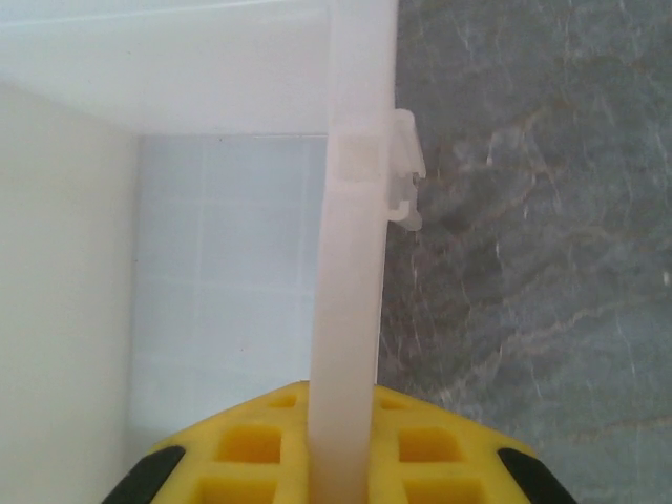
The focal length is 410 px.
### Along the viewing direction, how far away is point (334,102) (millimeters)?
63mm

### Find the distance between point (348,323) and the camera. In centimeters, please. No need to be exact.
6cm

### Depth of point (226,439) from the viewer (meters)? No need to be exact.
0.07m

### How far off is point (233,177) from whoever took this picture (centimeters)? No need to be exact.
16cm

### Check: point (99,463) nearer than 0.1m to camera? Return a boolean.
false

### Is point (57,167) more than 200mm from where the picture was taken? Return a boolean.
false

